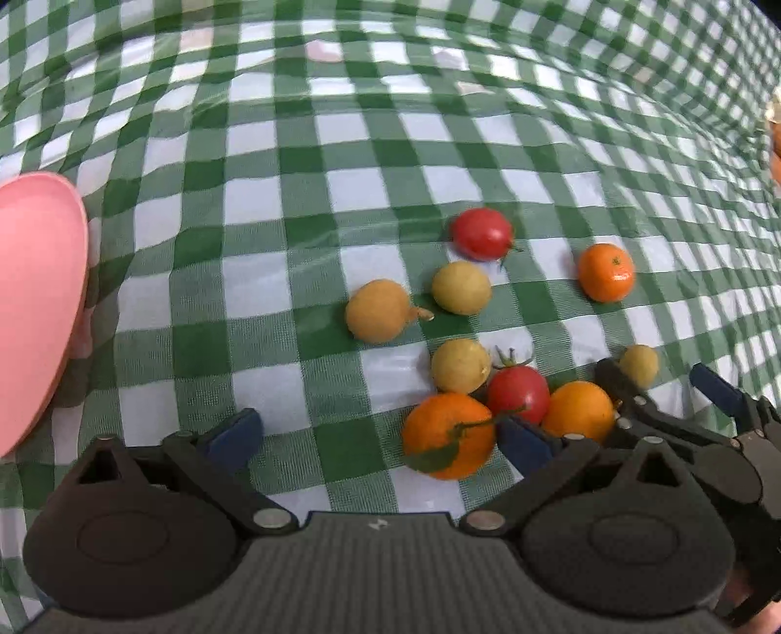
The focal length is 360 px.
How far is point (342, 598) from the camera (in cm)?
4.1
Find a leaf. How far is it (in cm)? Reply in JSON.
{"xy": [429, 461], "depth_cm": 13.3}
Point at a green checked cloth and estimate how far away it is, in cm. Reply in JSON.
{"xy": [258, 161], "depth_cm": 19.0}
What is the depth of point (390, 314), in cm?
15.0
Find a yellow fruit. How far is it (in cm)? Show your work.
Position in the image: (459, 362)
Edges: (431, 366), (490, 366)
Apparent size = 490 - 431 = 59 px
True size: about 2.6 cm
Depth = focal length * true size / apparent size = 360 * 2.6 / 59 = 15.9 cm
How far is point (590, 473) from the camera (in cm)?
7.7
